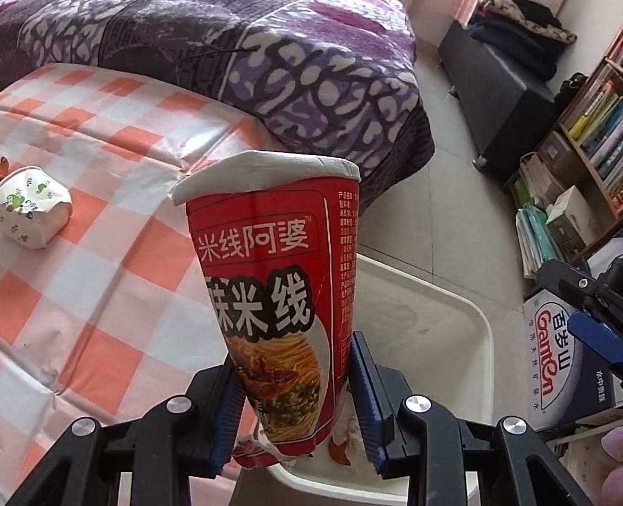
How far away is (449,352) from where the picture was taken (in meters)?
0.36

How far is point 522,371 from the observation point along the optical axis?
636 millimetres

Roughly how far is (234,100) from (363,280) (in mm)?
320

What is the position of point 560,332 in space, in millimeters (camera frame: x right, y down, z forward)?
(578, 177, 579)

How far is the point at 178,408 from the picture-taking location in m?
0.07

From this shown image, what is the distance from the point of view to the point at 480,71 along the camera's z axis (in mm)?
1136

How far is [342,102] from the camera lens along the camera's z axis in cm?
42.2

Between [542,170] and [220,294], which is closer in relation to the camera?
[220,294]

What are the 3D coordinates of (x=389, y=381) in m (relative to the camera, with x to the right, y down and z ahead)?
(0.023, 0.037, 0.089)

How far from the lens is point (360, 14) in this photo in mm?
635

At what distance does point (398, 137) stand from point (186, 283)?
382 millimetres

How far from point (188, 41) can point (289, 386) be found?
50.9 cm

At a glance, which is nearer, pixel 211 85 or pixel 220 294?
pixel 220 294

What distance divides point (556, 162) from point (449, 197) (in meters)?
0.39

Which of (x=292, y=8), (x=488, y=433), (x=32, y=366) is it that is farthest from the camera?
(x=292, y=8)

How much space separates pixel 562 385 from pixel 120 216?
0.83 metres

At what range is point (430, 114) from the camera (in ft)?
4.07

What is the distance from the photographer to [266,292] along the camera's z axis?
7.6cm

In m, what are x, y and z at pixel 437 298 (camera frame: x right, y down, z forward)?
(0.136, 0.048, 0.334)

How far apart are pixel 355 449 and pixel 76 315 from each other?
1.394 feet

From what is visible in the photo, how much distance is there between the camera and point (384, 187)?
53.9cm

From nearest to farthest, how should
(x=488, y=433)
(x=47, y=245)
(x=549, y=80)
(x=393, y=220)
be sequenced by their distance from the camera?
(x=488, y=433), (x=47, y=245), (x=393, y=220), (x=549, y=80)

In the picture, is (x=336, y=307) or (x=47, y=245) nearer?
(x=336, y=307)
